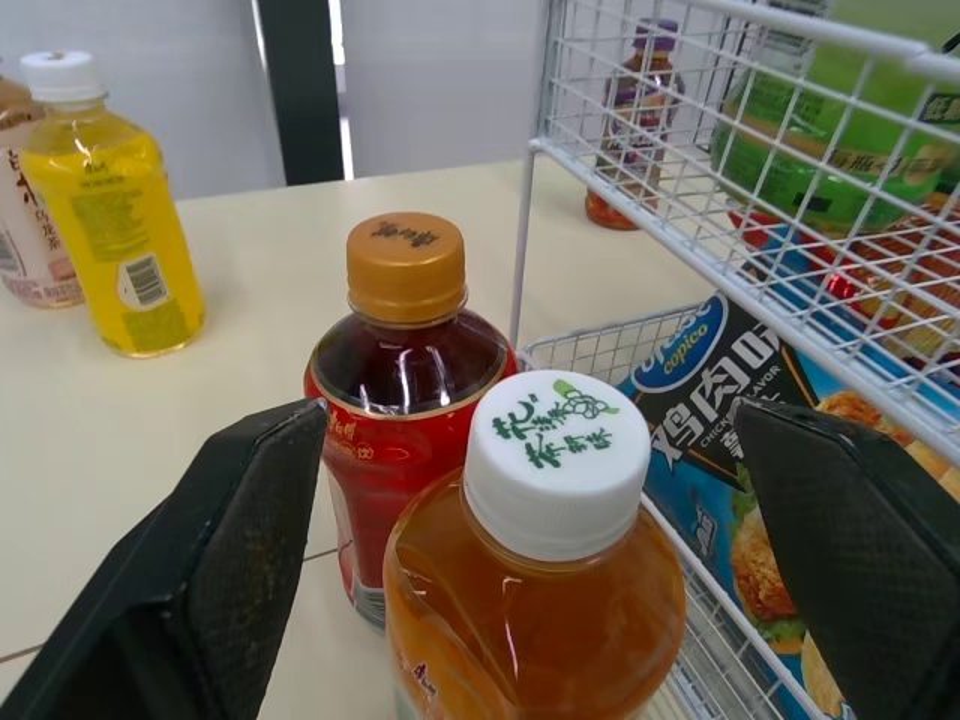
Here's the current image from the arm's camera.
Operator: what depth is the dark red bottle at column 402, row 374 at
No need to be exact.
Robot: about 16 centimetres
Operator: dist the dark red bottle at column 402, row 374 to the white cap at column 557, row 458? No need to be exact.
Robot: about 7 centimetres
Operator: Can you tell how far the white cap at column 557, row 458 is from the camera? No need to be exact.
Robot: about 9 centimetres
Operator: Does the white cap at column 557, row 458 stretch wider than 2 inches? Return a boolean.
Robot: false
